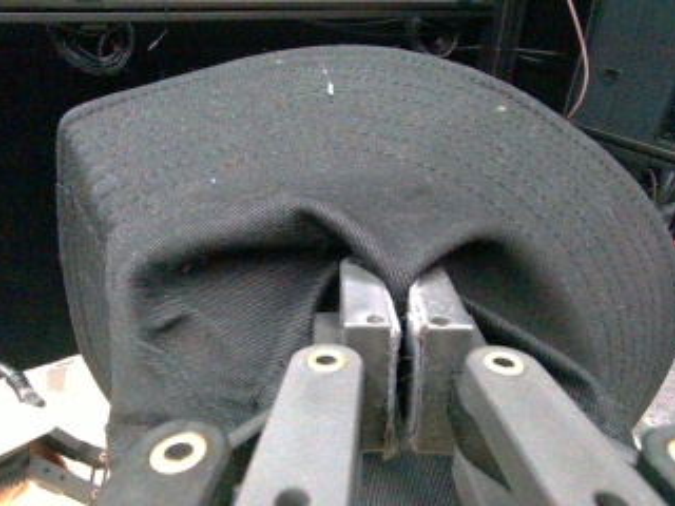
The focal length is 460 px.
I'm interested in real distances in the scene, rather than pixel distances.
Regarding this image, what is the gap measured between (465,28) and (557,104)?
34.7 centimetres

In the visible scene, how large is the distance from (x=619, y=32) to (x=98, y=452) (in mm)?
1373

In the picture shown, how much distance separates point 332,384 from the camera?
0.214ft

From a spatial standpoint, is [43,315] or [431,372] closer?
[431,372]

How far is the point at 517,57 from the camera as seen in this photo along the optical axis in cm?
133.3

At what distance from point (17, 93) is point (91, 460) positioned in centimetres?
85.5

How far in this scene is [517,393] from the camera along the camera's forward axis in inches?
2.49

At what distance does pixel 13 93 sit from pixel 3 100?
0.073 feet

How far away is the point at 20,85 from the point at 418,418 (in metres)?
1.066

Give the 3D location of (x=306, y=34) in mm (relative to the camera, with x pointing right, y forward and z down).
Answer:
(-75, 1116, -533)

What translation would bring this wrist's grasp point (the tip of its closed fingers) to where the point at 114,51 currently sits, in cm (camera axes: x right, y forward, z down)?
(-46.0, 81.3, -41.4)

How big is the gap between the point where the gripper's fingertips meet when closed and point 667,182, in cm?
170.1

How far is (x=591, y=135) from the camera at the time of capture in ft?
3.877

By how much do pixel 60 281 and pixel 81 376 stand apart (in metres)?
0.630

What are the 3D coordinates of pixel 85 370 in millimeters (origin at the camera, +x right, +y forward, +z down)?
(-298, 542, 139)

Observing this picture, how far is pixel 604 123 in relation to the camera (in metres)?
1.204

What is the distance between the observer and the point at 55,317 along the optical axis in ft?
3.566

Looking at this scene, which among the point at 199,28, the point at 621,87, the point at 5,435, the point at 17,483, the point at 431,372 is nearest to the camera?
the point at 431,372

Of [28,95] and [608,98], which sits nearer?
[28,95]

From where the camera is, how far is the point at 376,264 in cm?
9.2

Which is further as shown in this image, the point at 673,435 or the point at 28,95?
the point at 28,95

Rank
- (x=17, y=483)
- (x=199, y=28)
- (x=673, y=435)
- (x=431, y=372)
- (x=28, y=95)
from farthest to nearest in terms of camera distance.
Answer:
(x=199, y=28), (x=28, y=95), (x=17, y=483), (x=431, y=372), (x=673, y=435)

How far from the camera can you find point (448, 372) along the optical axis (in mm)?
78

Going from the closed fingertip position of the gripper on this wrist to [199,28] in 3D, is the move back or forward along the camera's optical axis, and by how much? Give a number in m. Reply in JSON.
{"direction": "forward", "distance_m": 0.882}

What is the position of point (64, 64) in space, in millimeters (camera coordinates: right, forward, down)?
(-535, 895, -370)

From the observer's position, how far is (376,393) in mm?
80

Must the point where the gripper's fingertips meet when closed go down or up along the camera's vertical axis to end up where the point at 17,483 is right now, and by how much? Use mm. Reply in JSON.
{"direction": "down", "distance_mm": 137}
